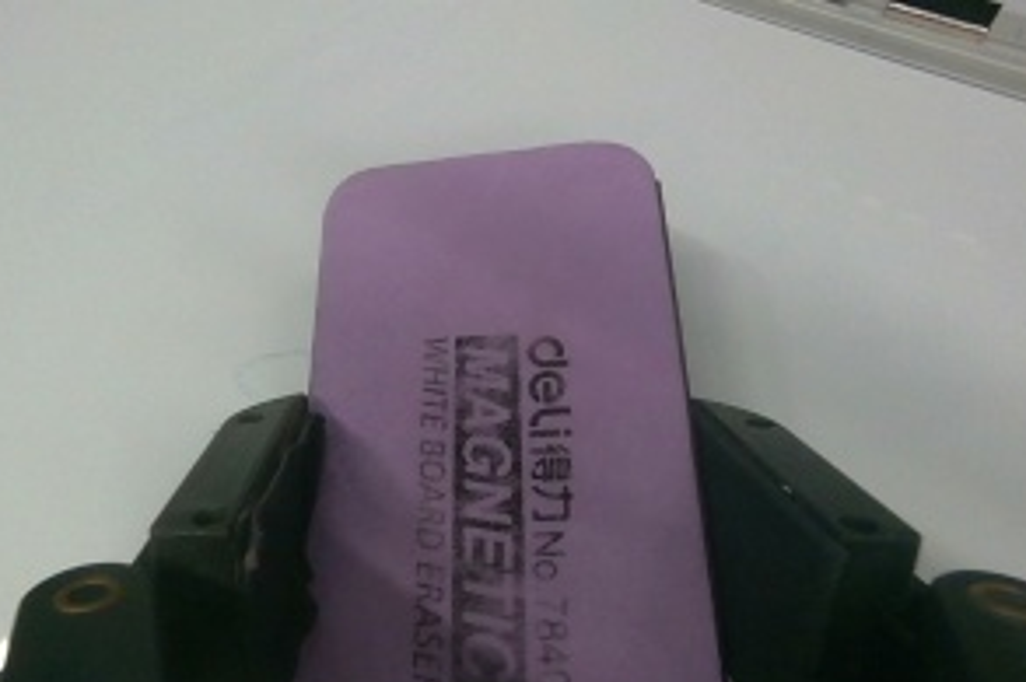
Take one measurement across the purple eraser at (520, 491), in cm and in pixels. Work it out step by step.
True span ~ 4.2 cm
Edges: (320, 491), (695, 491)
Span in pixels = 695 - 320 = 375 px
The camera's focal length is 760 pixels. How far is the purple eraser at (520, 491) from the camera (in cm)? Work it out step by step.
Distance from the camera = focal length * true span / span in pixels = 760 * 4.2 / 375 = 8.5 cm
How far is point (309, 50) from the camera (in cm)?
17.5
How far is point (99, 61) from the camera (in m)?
0.188
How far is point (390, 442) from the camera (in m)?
0.090
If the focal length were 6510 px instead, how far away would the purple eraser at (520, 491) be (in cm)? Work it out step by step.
Distance from the camera = focal length * true span / span in pixels = 6510 * 4.2 / 375 = 72.9 cm
